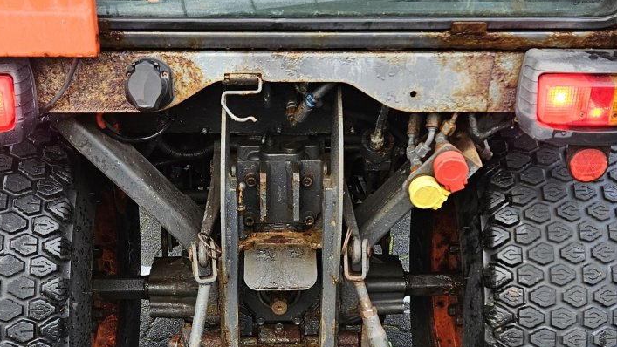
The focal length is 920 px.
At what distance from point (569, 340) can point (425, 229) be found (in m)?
0.93

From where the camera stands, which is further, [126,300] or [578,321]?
[126,300]

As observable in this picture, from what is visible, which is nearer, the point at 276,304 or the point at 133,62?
the point at 133,62

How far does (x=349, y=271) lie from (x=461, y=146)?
0.43 metres

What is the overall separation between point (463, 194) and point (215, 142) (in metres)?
0.73

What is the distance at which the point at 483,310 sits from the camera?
2.43 m

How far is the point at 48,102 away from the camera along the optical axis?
2.20 metres

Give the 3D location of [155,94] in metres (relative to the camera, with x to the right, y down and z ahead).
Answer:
(-0.35, -0.18, 2.15)

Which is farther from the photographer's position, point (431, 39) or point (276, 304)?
point (276, 304)

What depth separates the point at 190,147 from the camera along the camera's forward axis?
111 inches

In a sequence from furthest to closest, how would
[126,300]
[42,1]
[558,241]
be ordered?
[126,300] → [558,241] → [42,1]

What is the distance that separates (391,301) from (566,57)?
0.93m

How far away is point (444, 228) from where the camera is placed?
10.4 feet

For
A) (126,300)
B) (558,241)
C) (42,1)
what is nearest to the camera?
(42,1)

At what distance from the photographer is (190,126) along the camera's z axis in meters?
2.52

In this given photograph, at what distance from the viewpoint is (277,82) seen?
2227mm

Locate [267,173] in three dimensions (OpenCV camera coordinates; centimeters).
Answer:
(-11, 0, 242)

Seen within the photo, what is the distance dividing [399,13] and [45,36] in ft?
2.65

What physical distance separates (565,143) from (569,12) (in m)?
0.32

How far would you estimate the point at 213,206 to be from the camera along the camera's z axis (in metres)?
2.48

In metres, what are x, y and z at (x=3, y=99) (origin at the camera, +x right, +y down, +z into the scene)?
(-0.68, -0.16, 2.08)

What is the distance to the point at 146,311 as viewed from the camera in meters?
3.91

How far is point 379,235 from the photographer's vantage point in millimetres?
2468
